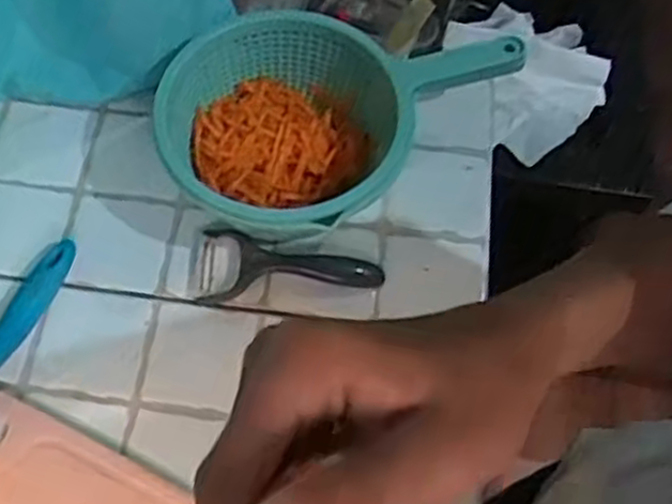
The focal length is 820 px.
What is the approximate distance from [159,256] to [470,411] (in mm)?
455

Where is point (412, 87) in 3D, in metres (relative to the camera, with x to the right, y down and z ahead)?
(0.059, -0.129, 0.650)

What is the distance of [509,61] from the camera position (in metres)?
0.641

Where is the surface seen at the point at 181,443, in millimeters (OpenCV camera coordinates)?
(-109, 135, 572)

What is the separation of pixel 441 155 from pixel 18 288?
362 millimetres

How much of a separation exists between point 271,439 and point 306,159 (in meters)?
0.441

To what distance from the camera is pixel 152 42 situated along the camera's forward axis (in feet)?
2.104

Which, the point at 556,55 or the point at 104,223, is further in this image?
the point at 556,55

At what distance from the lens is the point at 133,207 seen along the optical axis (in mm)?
662

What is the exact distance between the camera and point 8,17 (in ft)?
1.994

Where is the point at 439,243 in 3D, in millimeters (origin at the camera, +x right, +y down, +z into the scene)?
(82, -7, 664)

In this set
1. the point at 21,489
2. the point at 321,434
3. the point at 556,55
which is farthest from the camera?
the point at 556,55

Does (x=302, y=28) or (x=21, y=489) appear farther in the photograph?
(x=302, y=28)

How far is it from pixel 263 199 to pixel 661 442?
32.5cm

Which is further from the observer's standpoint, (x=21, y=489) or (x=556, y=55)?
(x=556, y=55)

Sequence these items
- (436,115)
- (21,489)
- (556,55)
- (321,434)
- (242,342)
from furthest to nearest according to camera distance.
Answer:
(556,55) → (436,115) → (242,342) → (21,489) → (321,434)

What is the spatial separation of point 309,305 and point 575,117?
0.482 metres

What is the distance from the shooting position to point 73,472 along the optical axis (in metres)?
0.550

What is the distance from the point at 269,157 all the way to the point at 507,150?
391 millimetres

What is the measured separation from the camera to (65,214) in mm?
661

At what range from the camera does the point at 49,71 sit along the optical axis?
0.663 m

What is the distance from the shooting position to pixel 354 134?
0.657 m

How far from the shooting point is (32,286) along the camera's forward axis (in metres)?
0.615
